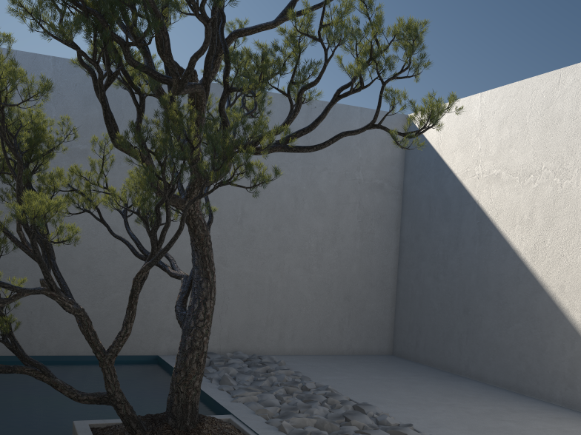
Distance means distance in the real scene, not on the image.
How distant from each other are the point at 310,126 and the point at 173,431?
175 centimetres

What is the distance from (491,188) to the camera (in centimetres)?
617

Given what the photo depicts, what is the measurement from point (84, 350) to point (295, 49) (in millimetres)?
4266

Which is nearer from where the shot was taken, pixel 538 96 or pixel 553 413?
pixel 553 413

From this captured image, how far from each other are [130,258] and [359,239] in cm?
254

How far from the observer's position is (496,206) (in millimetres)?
6094

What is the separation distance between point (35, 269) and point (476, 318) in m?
4.13

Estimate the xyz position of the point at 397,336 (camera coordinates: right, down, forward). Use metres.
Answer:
(1.21, 1.35, 7.37)

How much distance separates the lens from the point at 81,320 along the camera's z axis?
3.27 m

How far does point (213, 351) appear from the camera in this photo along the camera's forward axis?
659 cm

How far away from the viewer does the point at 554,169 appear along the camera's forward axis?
216 inches

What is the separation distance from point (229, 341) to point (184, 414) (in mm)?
3245

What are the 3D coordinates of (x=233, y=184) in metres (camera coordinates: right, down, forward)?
(-0.25, -0.14, 2.85)

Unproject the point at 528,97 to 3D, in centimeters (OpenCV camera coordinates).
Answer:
(209, -105, 585)

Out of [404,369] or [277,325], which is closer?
[404,369]

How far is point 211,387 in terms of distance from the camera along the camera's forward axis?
5034 millimetres

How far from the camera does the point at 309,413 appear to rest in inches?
171

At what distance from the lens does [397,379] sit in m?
5.91

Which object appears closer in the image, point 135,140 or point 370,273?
point 135,140

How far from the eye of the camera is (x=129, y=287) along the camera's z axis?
20.6 ft

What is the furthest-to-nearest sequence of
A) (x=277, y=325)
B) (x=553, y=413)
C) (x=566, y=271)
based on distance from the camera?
(x=277, y=325) > (x=566, y=271) > (x=553, y=413)

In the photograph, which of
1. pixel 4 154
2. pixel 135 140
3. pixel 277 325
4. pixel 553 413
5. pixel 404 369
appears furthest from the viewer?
pixel 277 325

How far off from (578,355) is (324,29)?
3.67 meters
